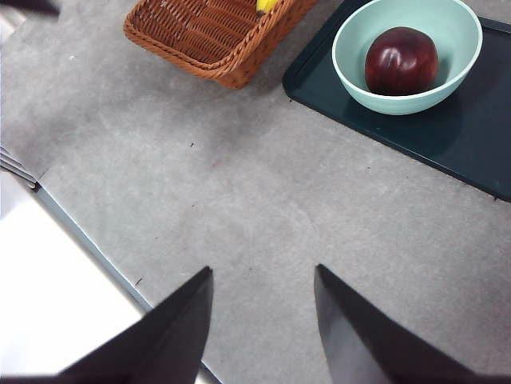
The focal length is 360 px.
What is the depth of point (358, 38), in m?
0.35
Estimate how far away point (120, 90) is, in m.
0.49
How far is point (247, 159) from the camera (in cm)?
38.1
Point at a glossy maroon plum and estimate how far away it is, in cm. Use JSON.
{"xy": [401, 60], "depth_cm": 30.4}
